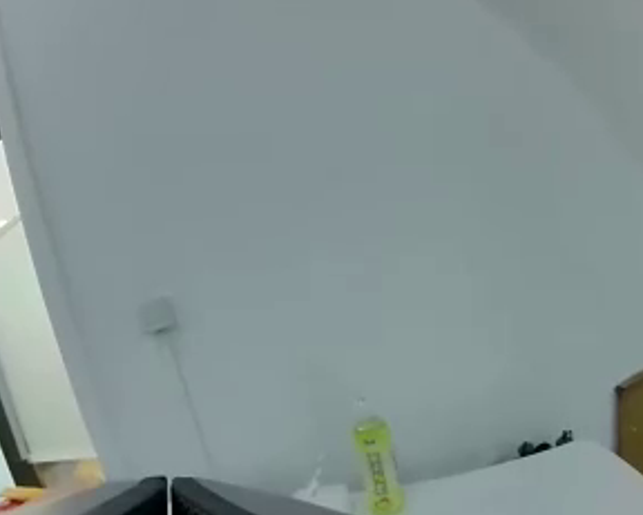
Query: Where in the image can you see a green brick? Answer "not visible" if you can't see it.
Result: not visible
